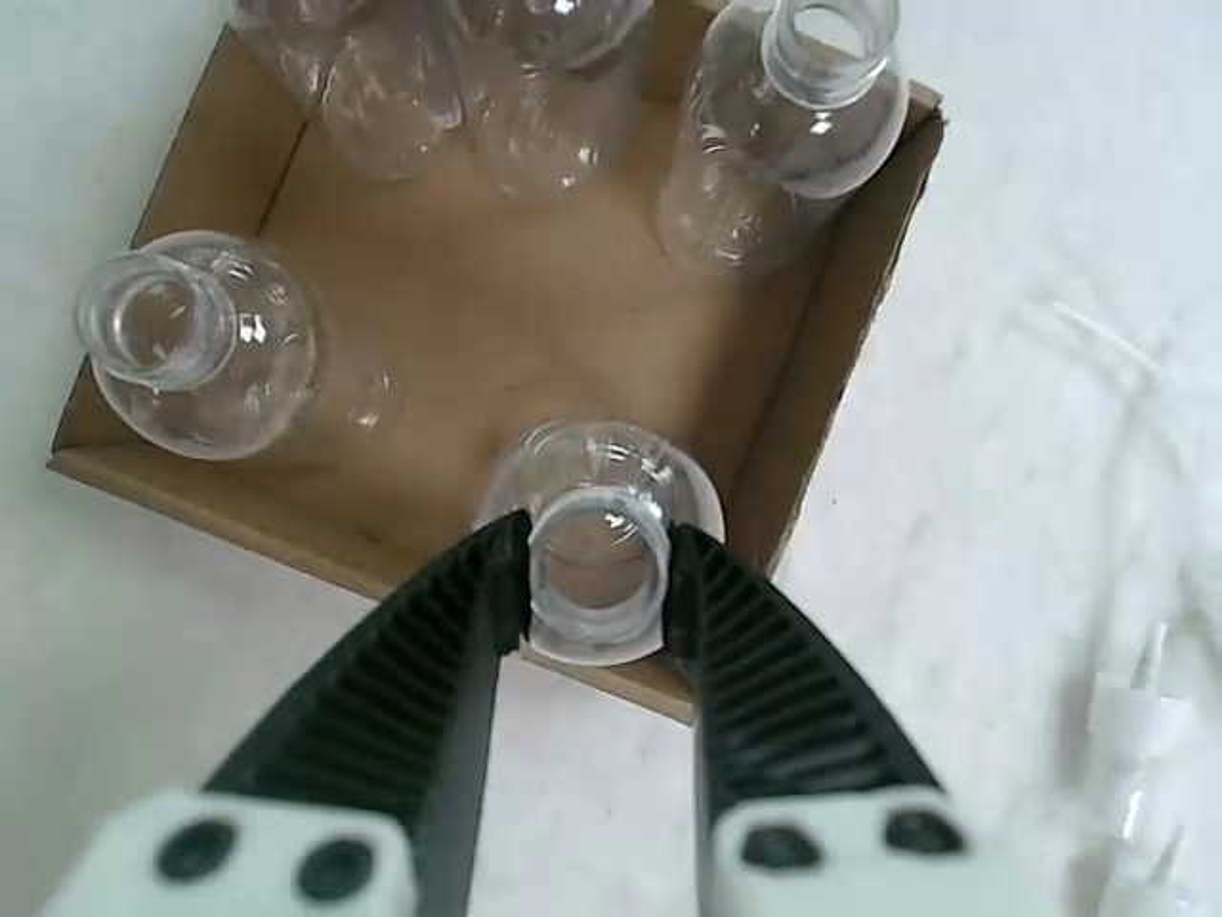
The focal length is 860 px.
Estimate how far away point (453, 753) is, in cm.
9.3
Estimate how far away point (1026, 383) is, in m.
0.265
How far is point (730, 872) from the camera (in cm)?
7.3
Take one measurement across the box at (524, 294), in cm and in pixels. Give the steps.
Physical span ≈ 16.3 cm
Edge pixels: (169, 152), (832, 418)
Span in pixels = √((832 − 169)² + (418 − 152)²) = 714 px
